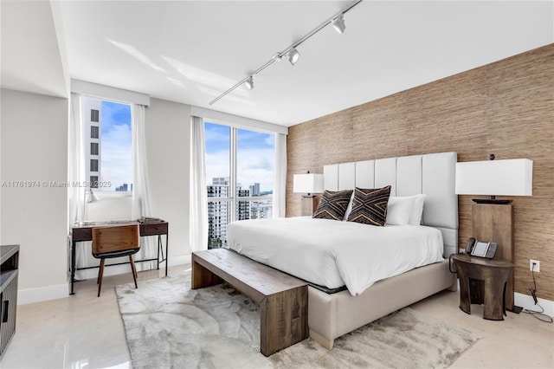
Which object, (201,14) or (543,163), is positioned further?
(543,163)

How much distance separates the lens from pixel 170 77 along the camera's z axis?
3.32 meters

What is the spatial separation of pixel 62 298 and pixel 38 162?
147 cm

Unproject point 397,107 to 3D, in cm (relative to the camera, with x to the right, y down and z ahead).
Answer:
(167, -106, 378)

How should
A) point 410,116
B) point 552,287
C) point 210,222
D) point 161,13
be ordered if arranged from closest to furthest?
point 161,13
point 552,287
point 410,116
point 210,222

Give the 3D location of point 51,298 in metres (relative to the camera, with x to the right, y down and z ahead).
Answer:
(-2.39, 1.20, 2.88)

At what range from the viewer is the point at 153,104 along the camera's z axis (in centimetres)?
407

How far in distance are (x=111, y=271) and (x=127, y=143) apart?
180cm

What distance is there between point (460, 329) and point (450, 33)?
2.51m

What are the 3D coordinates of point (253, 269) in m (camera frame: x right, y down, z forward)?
(-0.22, 0.79, 2.52)

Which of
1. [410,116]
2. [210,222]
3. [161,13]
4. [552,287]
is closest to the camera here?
[161,13]

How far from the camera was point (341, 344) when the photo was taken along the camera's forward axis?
6.65ft

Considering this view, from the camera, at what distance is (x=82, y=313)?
255 cm

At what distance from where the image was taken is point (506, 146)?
278 cm

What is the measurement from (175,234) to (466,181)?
3.88 metres

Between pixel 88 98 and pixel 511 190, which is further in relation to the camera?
pixel 88 98

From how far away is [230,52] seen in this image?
2709 millimetres

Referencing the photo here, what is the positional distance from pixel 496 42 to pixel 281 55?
1968mm

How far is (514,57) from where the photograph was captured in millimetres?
2742

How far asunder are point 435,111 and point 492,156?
904 millimetres

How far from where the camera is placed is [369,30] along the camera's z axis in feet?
7.65

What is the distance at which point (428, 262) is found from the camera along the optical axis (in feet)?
9.32

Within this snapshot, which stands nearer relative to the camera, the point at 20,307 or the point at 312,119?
the point at 20,307
